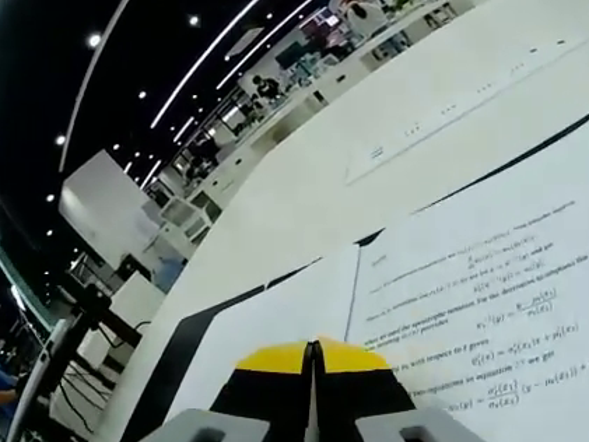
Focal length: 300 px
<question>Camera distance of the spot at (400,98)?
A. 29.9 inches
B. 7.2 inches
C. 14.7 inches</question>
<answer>C</answer>
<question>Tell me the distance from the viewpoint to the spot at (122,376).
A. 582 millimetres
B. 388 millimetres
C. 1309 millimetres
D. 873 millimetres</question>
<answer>B</answer>
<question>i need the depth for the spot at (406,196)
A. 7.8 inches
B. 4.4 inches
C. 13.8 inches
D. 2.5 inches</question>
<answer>A</answer>
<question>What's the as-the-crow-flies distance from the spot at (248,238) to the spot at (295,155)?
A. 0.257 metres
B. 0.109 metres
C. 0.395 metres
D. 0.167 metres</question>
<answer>A</answer>
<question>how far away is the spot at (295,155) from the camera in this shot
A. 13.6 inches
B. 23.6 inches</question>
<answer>B</answer>
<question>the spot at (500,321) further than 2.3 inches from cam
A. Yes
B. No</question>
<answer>A</answer>
